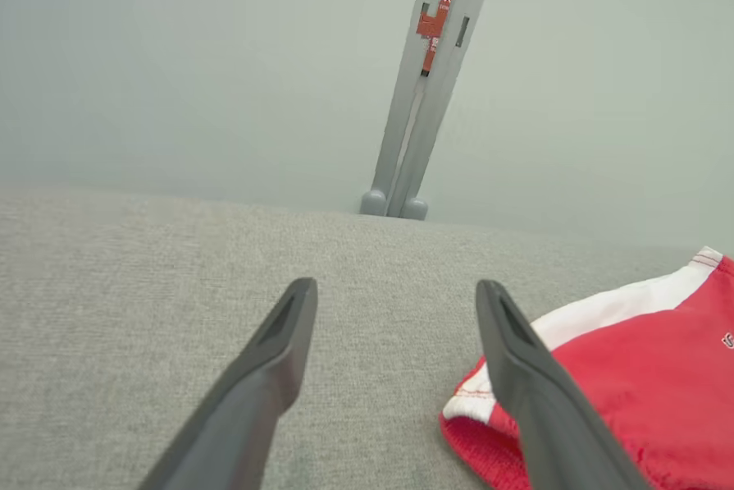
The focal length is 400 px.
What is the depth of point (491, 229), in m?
0.36
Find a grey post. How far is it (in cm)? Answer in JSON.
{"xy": [425, 103], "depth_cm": 56.1}
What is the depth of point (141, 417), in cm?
15.6
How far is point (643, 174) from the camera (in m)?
0.71
